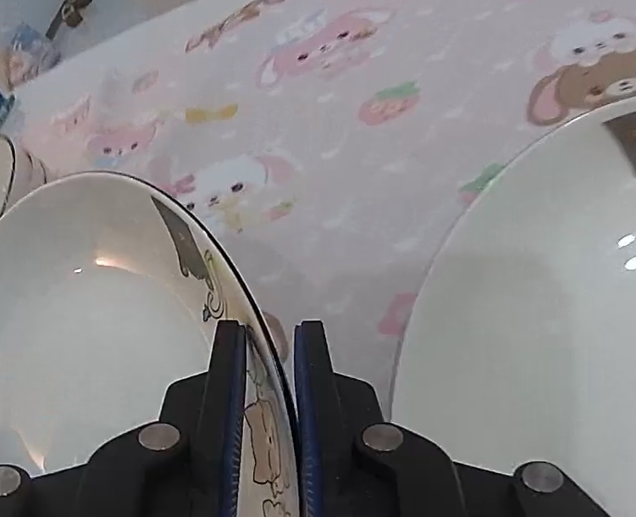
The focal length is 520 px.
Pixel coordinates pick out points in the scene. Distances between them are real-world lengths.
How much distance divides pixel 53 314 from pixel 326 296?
11.6cm

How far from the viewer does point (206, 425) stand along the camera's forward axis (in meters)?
0.086

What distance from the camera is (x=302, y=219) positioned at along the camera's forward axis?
25.4 cm

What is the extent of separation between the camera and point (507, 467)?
0.153 m

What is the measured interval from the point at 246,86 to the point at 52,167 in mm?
203

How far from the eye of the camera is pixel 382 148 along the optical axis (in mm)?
251

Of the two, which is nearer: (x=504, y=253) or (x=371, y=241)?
(x=504, y=253)

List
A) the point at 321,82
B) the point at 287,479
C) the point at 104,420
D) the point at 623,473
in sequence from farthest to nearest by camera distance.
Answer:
the point at 321,82, the point at 104,420, the point at 623,473, the point at 287,479

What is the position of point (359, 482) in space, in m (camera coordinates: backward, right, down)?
(-0.076, 0.007, 0.035)

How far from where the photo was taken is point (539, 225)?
173 millimetres

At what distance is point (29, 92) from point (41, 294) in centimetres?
45.4

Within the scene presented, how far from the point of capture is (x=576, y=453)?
148mm

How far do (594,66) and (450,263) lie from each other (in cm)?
13.3

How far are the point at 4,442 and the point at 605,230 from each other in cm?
26.0

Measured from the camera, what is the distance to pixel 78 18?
267.1 cm

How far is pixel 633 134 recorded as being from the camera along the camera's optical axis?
16.4 cm

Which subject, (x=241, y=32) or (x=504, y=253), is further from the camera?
(x=241, y=32)

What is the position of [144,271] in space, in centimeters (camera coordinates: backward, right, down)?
(-17.4, -6.0, 0.5)

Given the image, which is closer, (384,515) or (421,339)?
(384,515)

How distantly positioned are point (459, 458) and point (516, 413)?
0.080ft

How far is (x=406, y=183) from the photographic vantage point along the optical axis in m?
0.236

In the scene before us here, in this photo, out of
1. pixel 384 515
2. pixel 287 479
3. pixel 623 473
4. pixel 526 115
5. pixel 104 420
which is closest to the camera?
pixel 384 515

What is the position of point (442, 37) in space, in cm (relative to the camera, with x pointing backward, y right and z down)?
(-26.5, 7.1, -12.0)
